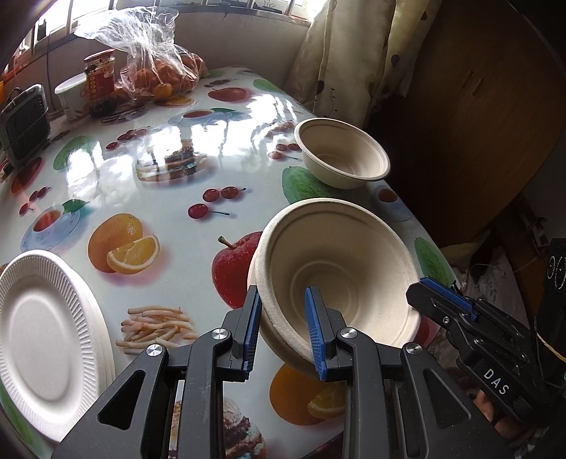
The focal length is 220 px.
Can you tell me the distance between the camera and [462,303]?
0.113m

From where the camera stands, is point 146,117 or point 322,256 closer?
point 322,256

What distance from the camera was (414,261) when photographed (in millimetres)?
238

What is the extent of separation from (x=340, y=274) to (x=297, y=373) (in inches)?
3.54

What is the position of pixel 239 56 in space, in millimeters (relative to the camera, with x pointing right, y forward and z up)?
(-134, 500, 571)

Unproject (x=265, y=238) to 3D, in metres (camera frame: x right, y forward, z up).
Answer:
(-0.010, 0.132, -0.001)

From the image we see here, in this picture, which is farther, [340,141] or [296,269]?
[340,141]

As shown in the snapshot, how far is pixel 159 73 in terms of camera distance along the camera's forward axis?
280 millimetres

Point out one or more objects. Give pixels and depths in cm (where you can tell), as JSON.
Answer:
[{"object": "white cup", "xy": [72, 95]}, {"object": "beige paper bowl", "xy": [339, 268], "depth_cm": 17.9}, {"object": "red-lidded jar", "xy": [99, 74]}, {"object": "fruit-print table", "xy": [177, 169], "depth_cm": 23.0}, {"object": "curtain", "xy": [346, 53]}]

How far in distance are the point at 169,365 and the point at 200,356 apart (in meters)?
0.015

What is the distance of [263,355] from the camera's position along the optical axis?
15.0 cm

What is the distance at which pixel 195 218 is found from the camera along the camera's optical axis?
20.1 cm

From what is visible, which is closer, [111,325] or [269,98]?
[111,325]

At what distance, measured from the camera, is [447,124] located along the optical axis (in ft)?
1.942

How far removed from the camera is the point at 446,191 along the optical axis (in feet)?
2.287

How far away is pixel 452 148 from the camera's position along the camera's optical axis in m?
0.611

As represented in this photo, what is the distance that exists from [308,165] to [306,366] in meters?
0.220

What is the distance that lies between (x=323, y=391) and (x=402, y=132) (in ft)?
3.269
